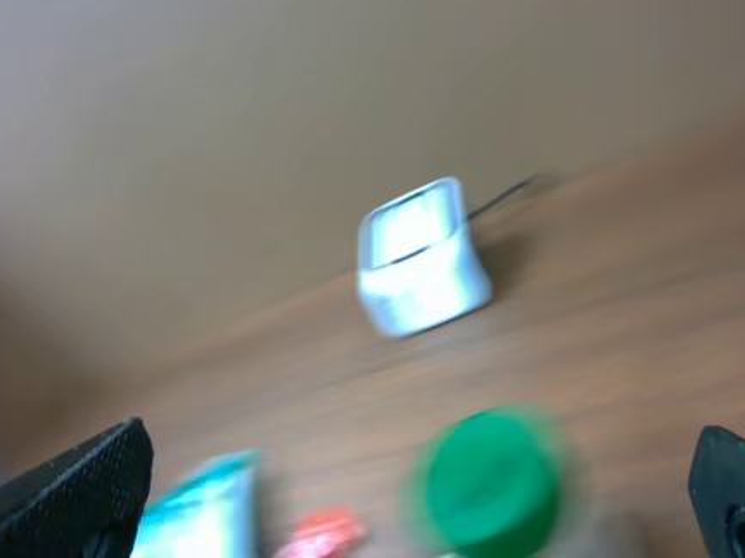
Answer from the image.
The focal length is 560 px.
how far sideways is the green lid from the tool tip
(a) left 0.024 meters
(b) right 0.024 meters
(b) right 0.024 meters
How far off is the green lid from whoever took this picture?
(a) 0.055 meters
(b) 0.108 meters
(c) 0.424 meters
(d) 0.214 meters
(d) 0.214 meters
